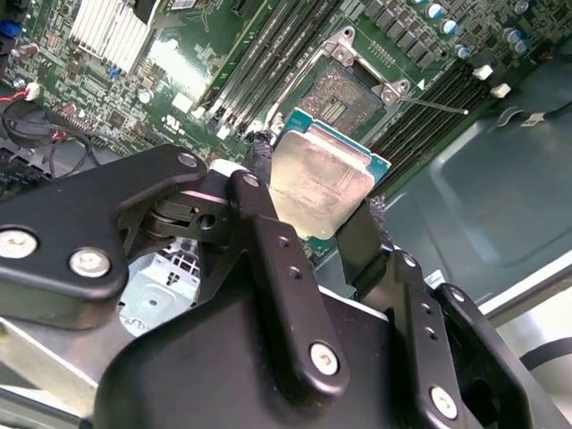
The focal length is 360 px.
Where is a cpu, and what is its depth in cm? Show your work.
Pixel: (322, 178)
Opposite edges: (272, 155), (356, 207)
Span in pixels = √((356 - 272)² + (207 - 155)²) = 99 px
Physical span ≈ 4.2 cm
Distance from the camera = focal length · physical span / span in pixels = 360 · 4.2 / 99 = 15.3 cm
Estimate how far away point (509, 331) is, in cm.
32.6
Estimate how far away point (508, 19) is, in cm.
23.3
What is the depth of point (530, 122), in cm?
23.0
